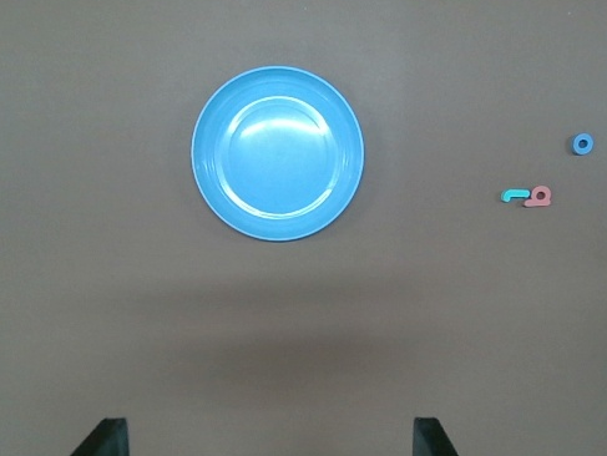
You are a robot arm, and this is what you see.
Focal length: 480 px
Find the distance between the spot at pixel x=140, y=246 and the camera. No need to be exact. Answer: 0.59 m
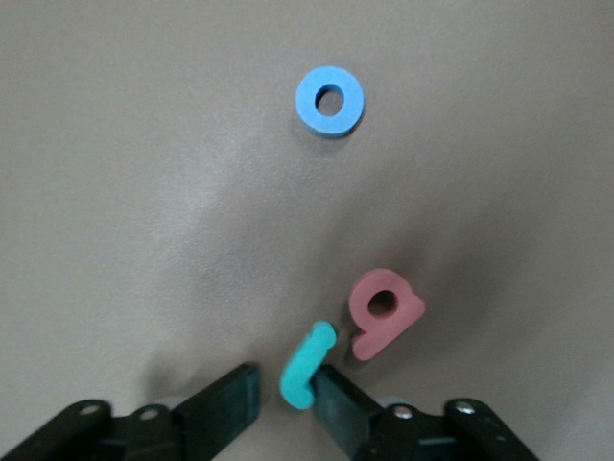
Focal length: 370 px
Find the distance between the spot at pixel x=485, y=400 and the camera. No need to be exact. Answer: 0.15 m
